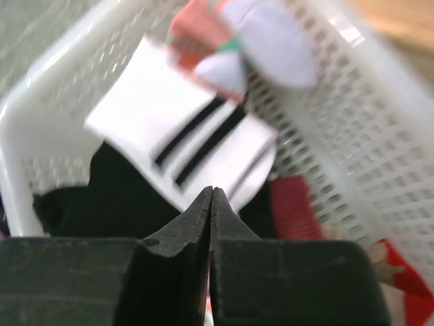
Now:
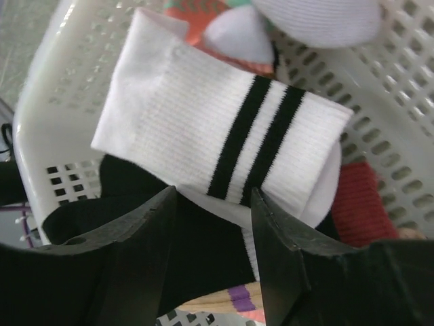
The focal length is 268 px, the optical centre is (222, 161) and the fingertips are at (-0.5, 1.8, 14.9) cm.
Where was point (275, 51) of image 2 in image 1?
[249, 87]
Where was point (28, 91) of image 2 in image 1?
[23, 85]
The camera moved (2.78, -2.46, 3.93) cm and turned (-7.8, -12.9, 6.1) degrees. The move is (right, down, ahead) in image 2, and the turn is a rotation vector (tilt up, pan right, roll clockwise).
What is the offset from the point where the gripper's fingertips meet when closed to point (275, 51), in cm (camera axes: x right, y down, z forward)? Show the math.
Same point in image 1: (249, 87)
Lens distortion: small
Without the rotation = (249, 87) rotated by (7.8, 12.9, -6.1) degrees = (304, 35)
Shift in x = 304 - 275 = 29 px
Pixels from centre = 304 - 222 = 82 px
Depth = (focal length · move right - pixels from centre · move ahead) / shift = (268 · 2.78 - 82 · 3.93) / 29 = (745.04 - 322.26) / 29 = 422.78 / 29 = 14.6 cm
Right of the camera = (x - centre x) · depth / focal length = (275 - 222) · 14.6 / 268 = 2.9 cm
Down from the camera = (y - centre y) · depth / focal length = (51 - 161) · 14.6 / 268 = -6.0 cm
Offset = (right, down, depth) - fingertips = (2.9, -6.0, 14.6) - (-0.5, 1.8, 14.9) = (3.4, -7.8, -0.3) cm
Is that point where the fingertips would close? no
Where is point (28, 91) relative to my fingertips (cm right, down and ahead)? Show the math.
Same point in image 1: (23, 85)
Lens distortion: small
Without the rotation = (23, 85) rotated by (7.8, 12.9, -6.1) degrees = (91, 74)
Shift in x = 91 - 28 = 63 px
Pixels from centre = 91 - 222 = -131 px
Depth = (focal length · move right - pixels from centre · move ahead) / shift = (268 · 2.78 - (-131) · 3.93) / 63 = (745.04 - (-514.83)) / 63 = 1259.87 / 63 = 20.0 cm
Right of the camera ≈ -14.7 cm
Down from the camera ≈ -5.3 cm
Offset = (right, down, depth) - fingertips = (-14.7, -5.3, 20.0) - (-0.5, 1.8, 14.9) = (-14.2, -7.1, 5.1) cm
Is that point where the fingertips would close? no
